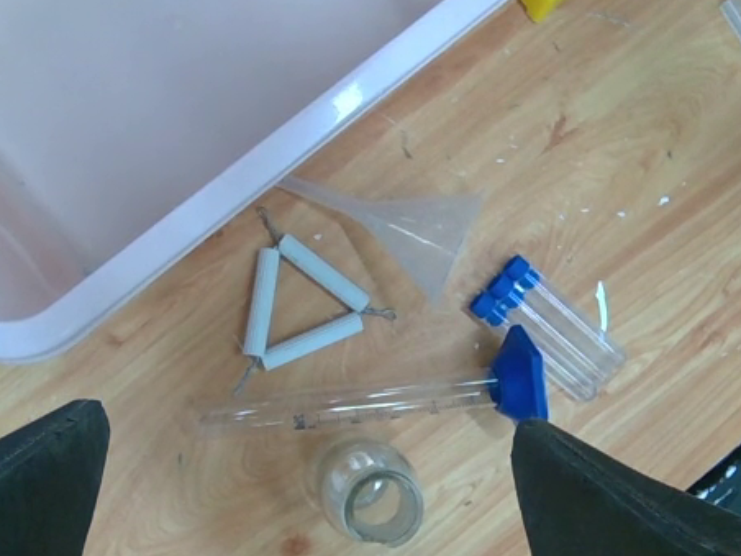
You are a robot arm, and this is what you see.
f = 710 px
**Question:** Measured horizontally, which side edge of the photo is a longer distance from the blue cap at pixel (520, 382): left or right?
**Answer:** left

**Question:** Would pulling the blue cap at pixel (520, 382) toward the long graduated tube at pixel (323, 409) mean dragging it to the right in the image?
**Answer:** no

